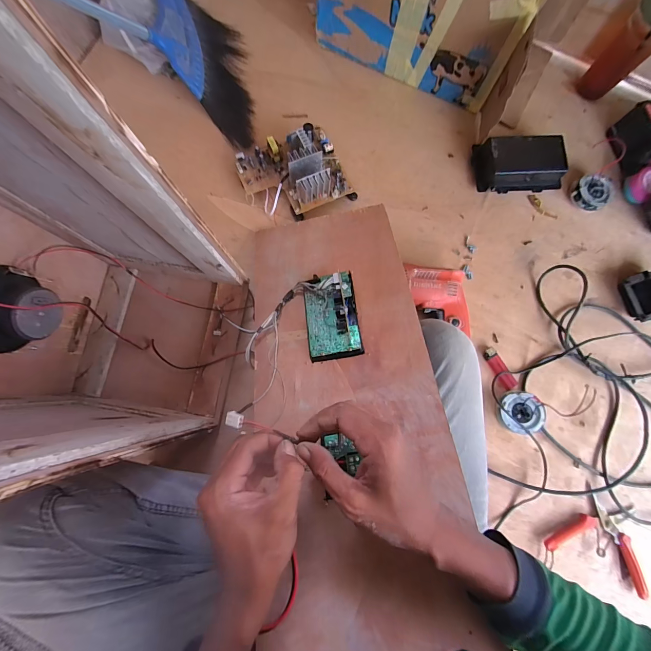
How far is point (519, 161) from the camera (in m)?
0.59
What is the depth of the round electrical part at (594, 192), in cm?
62.7
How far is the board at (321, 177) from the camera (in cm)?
60.3
